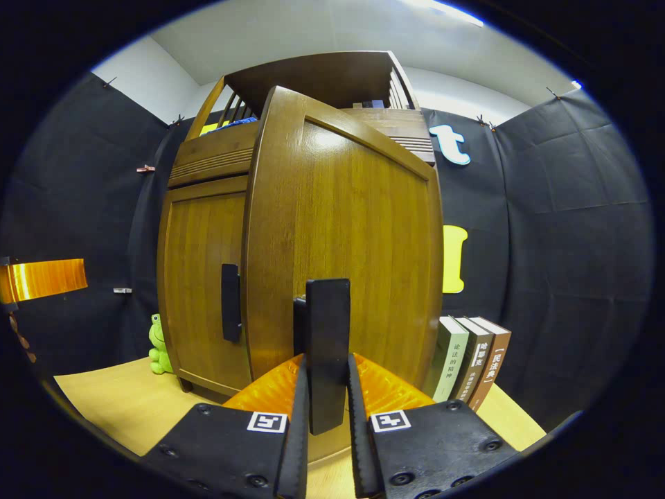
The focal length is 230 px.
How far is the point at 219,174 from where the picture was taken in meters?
0.374

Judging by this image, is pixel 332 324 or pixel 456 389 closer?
pixel 332 324

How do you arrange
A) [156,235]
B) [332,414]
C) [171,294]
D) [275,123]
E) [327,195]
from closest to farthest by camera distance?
1. [332,414]
2. [275,123]
3. [327,195]
4. [171,294]
5. [156,235]

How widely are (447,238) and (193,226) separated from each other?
0.894 m

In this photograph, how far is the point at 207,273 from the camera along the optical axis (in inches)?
14.30

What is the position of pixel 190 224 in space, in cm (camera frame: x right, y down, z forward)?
(-28.4, -5.8, 37.8)

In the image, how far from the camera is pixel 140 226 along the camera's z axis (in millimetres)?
771

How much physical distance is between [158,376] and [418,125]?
0.958 metres

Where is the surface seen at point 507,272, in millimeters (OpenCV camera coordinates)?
(841, 115, 820)

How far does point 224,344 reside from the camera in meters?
0.350

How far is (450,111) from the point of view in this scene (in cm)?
95.2

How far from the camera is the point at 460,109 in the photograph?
0.952m

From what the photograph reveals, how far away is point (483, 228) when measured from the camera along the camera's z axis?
840 millimetres

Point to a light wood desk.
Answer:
(109, 402)

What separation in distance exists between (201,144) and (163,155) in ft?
2.601

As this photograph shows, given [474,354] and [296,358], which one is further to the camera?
[474,354]

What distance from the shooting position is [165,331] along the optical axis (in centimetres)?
37.0

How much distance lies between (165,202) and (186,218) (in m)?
0.094
